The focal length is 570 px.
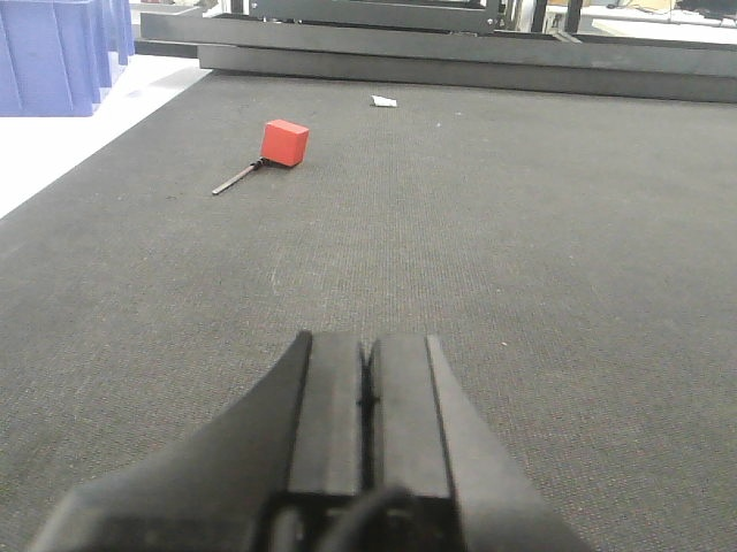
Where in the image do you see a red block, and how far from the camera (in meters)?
[285,140], 0.576 meters

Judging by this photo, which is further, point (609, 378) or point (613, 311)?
point (613, 311)

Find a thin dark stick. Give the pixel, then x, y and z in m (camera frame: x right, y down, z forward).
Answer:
(236, 177), at (-0.114, -0.071, 0.549)

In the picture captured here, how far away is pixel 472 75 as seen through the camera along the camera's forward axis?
100.4 cm

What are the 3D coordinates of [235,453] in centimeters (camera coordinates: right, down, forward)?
(-1.6, 2.7, 7.5)

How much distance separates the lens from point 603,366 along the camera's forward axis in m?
0.323

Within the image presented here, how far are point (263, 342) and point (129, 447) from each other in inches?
3.64

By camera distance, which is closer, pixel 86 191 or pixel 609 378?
pixel 609 378

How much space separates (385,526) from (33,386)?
273 millimetres

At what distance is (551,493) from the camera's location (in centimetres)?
25.0

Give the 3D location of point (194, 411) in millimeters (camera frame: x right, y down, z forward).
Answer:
(-77, 77, 274)

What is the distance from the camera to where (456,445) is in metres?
0.082

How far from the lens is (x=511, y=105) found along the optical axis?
0.890m

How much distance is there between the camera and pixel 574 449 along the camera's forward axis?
0.267m

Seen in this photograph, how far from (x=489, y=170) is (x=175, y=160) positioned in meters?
0.332

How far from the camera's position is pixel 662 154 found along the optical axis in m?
0.693

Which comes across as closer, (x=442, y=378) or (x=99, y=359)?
(x=442, y=378)

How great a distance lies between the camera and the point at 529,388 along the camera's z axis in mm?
302

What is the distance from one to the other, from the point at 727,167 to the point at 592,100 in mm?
326
